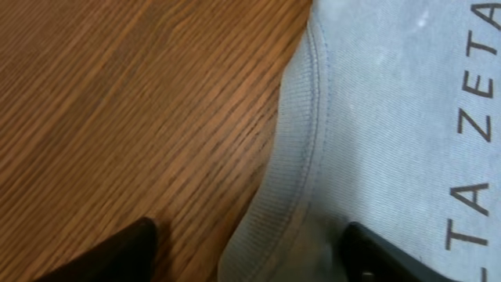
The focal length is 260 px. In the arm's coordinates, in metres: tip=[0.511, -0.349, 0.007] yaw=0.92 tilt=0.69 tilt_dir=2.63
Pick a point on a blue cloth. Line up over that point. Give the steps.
Blue cloth: at (385, 163)
Going straight down, the gripper lands at: (249, 231)
Error right in the image ≈ 0.053 m
Error up in the image ≈ 0.026 m
Image right, in the arm's axes = (cos(yaw), sin(yaw)) = (cos(0.92), sin(0.92)) = (0.606, 0.796)
Image up, in the arm's axes = (-sin(yaw), cos(yaw)) = (-0.796, 0.606)
Move = error right × image right + error up × image up = 0.053 × (0.606, 0.796) + 0.026 × (-0.796, 0.606) = (0.011, 0.058) m
Goal = tip + move = (0.511, -0.349) + (0.011, 0.058) = (0.522, -0.291) m
Distance to move = √(0.011² + 0.058²) = 0.059 m
Already lined up (within 0.02 m)? 0.059 ≥ 0.02, so no
